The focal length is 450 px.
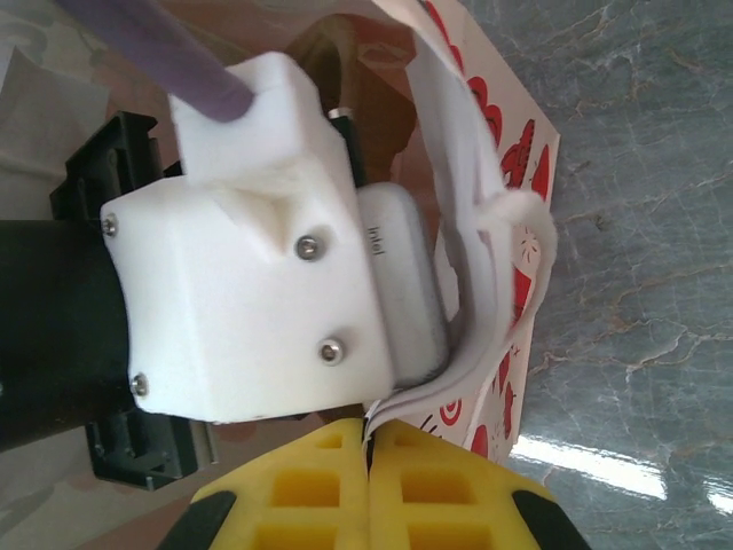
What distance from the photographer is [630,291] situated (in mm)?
271

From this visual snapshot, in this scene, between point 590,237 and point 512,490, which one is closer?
point 512,490

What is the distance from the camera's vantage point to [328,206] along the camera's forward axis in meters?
0.08

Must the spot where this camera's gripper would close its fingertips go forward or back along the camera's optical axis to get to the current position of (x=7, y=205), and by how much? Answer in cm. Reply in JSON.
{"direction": "forward", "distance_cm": 4.3}

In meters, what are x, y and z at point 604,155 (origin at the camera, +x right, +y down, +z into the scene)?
(0.145, -0.072, 0.277)

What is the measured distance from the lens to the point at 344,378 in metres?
0.09

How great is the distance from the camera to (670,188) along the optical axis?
261 mm

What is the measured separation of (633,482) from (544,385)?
0.07 metres

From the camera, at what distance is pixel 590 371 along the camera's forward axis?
0.929ft

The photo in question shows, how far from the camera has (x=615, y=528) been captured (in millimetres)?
278

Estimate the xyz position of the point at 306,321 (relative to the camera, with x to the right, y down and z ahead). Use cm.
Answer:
(-1.2, 1.0, 8.6)

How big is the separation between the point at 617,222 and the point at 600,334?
2.75 inches

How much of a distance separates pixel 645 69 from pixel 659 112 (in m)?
0.03

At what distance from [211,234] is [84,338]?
0.137 feet

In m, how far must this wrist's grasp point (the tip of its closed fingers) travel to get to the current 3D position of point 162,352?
0.05

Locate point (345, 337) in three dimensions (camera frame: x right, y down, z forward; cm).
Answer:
(-0.5, 1.2, 8.5)

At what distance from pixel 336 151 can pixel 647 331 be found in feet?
0.86

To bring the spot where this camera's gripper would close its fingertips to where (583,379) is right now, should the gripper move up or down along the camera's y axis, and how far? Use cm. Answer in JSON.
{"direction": "down", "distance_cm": 3.4}

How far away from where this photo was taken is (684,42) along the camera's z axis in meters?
0.26

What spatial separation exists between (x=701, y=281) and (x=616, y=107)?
115 millimetres

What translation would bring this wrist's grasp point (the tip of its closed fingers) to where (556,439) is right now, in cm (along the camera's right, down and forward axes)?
(12.1, 7.6, 20.0)

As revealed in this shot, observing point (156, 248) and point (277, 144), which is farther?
point (156, 248)

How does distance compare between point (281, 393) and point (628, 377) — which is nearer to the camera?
point (281, 393)

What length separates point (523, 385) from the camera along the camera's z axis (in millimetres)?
292

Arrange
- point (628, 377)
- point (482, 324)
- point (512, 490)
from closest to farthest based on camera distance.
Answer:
point (512, 490) → point (482, 324) → point (628, 377)

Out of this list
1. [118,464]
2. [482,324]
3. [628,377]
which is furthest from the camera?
[628,377]

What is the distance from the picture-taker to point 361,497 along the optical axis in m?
0.06
